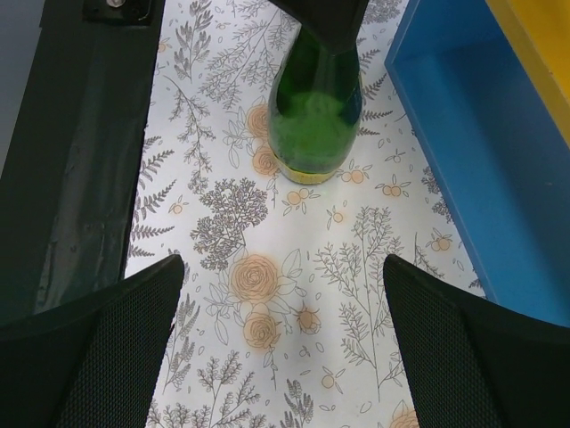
How much distance separates the camera from pixel column 346, row 230, in cm? Format: JSON Answer: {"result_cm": 30.1}
Checking: how far is pixel column 346, row 230 from pixel column 475, row 123, in cm? Format: JSON Answer: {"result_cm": 15.8}
I wonder if pixel column 428, row 188 is further away from the camera than pixel column 289, row 66. Format: JSON Answer: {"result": true}
Find the distance between pixel column 475, row 123 and the camera. Use cm. Format: JSON Answer: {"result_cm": 32.1}
I'm trying to figure out if pixel column 411, row 234 or pixel column 368, row 47 is closer to the camera. Which? Format: JSON Answer: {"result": "pixel column 411, row 234"}
How far does the camera sit from pixel column 163, row 267, in cm? Format: JSON Answer: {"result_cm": 12.6}
